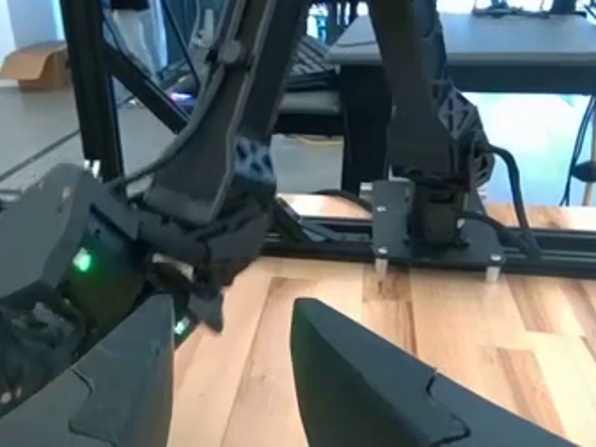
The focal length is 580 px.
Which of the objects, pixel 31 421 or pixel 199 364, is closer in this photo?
pixel 31 421

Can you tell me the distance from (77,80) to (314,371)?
0.566m

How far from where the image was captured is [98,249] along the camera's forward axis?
0.866ft

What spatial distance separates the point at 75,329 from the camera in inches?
10.52

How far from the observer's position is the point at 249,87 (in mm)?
329

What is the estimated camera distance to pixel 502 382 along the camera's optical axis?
1.558 feet

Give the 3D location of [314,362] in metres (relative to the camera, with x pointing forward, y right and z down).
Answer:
(0.093, 0.002, 0.022)

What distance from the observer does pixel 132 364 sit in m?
0.073

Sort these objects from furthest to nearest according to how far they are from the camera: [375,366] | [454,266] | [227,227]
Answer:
[454,266] > [227,227] > [375,366]

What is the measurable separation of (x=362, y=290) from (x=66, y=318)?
1.232 feet

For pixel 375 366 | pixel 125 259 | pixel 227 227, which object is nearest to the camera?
pixel 375 366

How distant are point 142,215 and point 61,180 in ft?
0.170

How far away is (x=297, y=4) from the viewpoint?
0.338 meters

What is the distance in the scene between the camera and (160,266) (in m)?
0.311

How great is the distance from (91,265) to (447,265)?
0.433 m

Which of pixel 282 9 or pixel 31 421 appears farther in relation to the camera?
pixel 282 9

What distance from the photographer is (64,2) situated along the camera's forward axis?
54.7 centimetres

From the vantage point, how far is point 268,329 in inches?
20.71

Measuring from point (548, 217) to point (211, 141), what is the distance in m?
0.534

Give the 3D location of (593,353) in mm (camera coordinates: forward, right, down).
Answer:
(514, 236, 108)

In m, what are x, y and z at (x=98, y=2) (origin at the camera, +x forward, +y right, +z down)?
(0.552, -0.197, -0.219)

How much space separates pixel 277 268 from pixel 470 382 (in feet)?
0.758

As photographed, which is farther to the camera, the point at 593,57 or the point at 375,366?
the point at 593,57
